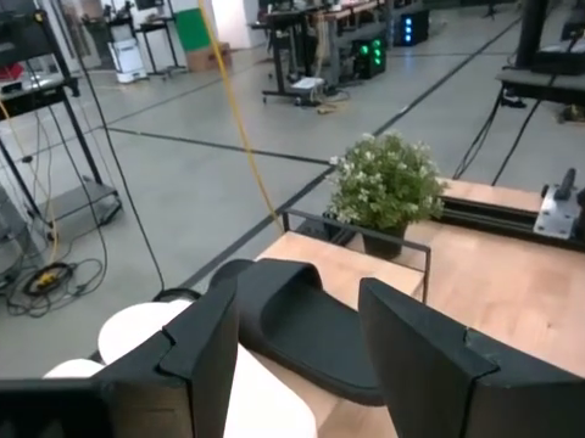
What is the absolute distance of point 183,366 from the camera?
2.31 inches

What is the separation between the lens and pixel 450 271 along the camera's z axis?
0.674m

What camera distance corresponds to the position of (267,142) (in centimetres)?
362.5

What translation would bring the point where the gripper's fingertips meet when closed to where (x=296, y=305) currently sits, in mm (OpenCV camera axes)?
(2, 66, 281)

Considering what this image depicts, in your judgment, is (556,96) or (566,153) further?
(566,153)

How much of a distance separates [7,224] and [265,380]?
2580 mm

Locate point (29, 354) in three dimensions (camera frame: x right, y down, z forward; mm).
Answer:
(-1235, 640, 1738)

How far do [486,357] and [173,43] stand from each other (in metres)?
7.331

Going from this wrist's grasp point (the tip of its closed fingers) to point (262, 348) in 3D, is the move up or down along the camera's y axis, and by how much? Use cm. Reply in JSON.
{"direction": "down", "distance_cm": 10.1}

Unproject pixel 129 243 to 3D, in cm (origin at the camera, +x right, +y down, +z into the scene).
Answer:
(-105.2, 16.2, 246.4)

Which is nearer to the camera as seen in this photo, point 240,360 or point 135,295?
point 240,360

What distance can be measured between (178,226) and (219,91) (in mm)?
3287

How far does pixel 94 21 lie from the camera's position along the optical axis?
5.767 metres

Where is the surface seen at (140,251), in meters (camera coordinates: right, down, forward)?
(-0.942, 0.200, 2.369)

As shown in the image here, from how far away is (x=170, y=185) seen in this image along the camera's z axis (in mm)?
3123

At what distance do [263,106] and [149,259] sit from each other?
2.809m

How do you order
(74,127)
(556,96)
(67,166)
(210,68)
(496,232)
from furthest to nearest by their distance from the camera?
(210,68), (67,166), (74,127), (556,96), (496,232)

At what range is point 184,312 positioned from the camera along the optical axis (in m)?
0.080

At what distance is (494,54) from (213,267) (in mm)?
4779

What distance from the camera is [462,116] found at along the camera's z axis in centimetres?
360.7

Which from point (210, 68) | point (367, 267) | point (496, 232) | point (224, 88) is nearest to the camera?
point (367, 267)

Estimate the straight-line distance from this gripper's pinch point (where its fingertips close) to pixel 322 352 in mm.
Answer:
260

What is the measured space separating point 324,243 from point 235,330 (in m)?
0.446

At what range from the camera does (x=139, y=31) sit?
6.184 metres

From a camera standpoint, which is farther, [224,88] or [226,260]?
[224,88]

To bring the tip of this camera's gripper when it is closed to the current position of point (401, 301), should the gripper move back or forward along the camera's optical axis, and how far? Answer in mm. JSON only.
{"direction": "back", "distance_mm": 20}

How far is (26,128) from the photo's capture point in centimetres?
269.9
